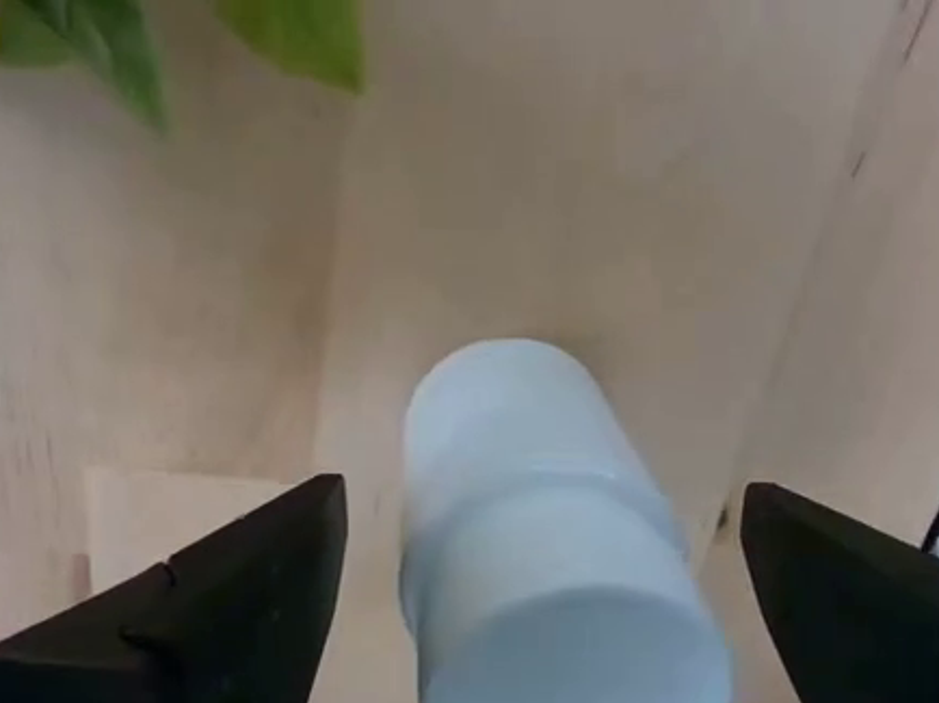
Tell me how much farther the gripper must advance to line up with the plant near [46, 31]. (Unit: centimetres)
2.3 centimetres
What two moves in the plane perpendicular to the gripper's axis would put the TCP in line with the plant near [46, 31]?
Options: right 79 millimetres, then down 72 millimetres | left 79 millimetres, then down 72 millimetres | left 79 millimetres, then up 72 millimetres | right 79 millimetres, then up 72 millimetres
left 79 millimetres, then up 72 millimetres
